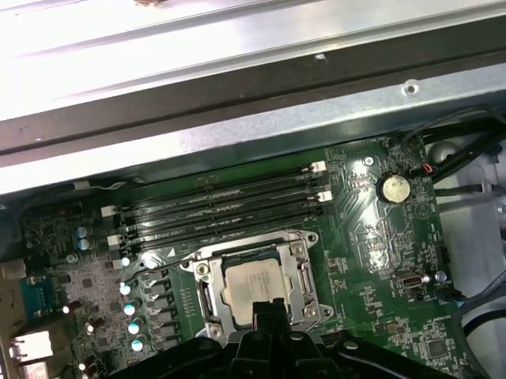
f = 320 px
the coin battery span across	2.4 cm
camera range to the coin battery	22.4 cm
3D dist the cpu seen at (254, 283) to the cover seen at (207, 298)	3.6 cm
